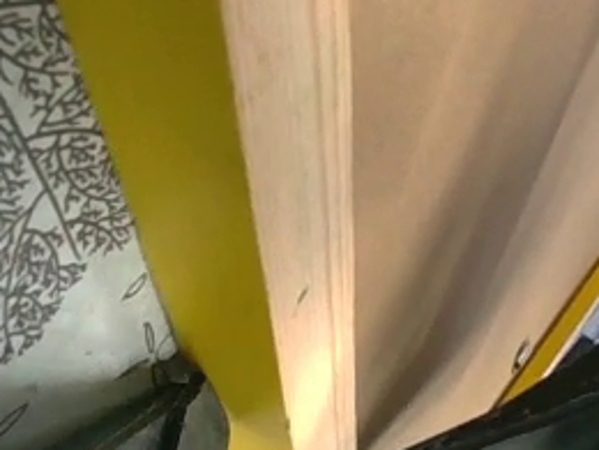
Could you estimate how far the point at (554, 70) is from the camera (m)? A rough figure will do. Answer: 0.21 meters
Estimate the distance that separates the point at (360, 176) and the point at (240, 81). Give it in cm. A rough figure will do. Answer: 7 centimeters
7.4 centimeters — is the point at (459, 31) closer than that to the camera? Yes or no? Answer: no
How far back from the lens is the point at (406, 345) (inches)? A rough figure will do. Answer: 9 inches
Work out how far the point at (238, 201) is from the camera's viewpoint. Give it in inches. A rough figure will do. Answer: 4 inches
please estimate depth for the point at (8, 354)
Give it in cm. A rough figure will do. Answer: 11 centimeters
